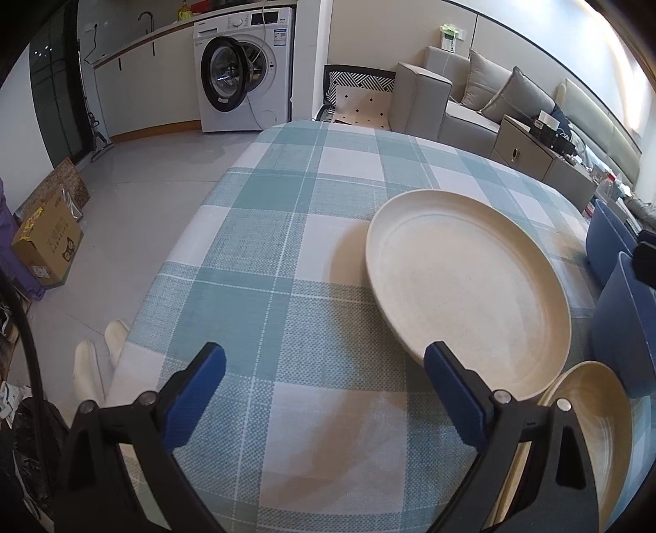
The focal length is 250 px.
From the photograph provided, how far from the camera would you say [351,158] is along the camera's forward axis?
0.297m

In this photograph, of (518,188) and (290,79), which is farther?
(290,79)

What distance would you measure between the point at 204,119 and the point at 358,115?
3.822 ft

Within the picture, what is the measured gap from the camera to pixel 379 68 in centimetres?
138.3

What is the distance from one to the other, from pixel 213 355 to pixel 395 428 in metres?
0.103

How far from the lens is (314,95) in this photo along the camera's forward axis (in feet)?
4.126

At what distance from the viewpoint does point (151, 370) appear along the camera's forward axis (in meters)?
0.122

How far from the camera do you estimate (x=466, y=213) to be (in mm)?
223

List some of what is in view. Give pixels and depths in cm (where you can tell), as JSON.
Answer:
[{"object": "teal checked tablecloth", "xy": [265, 254], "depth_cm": 18.8}, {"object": "washing machine", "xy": [245, 69], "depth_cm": 86.5}, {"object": "cardboard box", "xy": [45, 242]}, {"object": "large cream plate", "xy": [468, 287], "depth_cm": 17.8}]

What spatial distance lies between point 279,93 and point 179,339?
59.60 inches

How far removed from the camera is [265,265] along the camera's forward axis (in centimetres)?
18.1

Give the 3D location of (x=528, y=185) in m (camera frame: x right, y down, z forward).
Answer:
(0.392, -0.167, 0.346)

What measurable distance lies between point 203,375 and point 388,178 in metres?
0.270

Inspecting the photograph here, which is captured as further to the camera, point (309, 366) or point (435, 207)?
point (435, 207)

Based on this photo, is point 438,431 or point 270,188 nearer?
point 438,431

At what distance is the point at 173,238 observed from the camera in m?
0.817

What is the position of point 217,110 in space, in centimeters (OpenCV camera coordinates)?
(-63.2, -95.2, 115.2)

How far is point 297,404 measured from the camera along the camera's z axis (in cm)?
12.4
